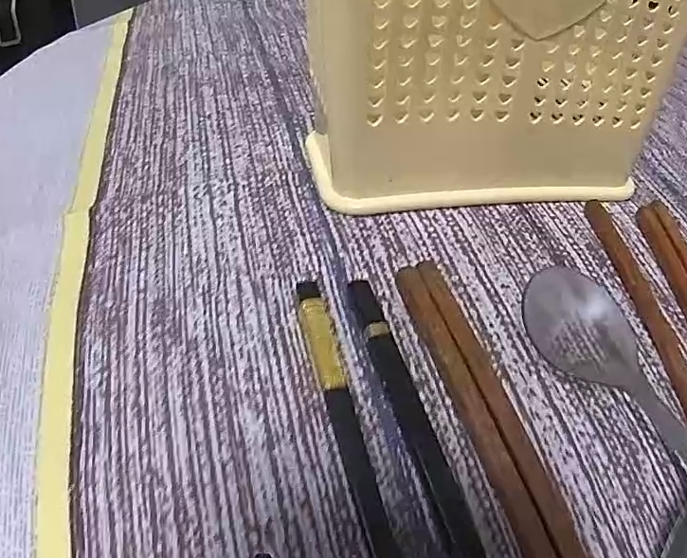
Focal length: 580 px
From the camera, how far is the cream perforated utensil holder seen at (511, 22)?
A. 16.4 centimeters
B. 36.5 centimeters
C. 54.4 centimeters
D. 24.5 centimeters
A

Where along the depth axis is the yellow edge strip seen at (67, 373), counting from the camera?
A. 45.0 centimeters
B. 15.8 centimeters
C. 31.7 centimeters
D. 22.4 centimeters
B

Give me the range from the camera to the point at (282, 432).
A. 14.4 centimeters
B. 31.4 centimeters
A

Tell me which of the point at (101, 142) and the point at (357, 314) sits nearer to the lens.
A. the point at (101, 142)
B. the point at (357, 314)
B

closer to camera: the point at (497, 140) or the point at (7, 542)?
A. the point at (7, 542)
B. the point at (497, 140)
A

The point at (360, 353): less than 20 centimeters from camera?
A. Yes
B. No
A

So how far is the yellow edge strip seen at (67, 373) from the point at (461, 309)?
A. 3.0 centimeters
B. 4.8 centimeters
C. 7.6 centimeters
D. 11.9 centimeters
D

